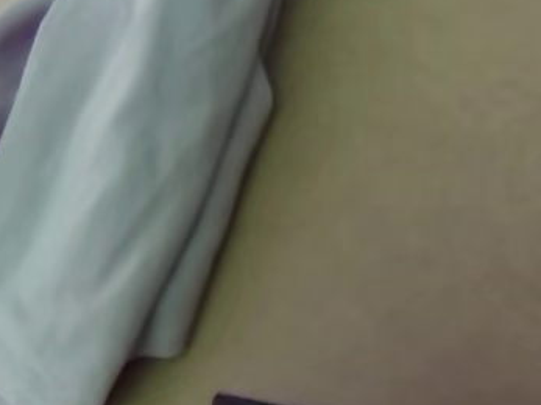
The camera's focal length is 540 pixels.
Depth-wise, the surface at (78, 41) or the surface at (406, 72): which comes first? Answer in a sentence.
For the surface at (78, 41) versus the surface at (406, 72), closer to the camera is the surface at (406, 72).
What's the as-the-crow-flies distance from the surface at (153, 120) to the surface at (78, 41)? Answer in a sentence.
The surface at (78, 41) lies at a distance from the surface at (153, 120) of about 5.6 cm.
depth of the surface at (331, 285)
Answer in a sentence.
Along the camera's viewing axis, the surface at (331, 285) is 15.4 cm out.
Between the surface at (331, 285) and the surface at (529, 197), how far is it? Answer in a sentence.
The surface at (331, 285) lies at a distance from the surface at (529, 197) of about 6.3 cm.
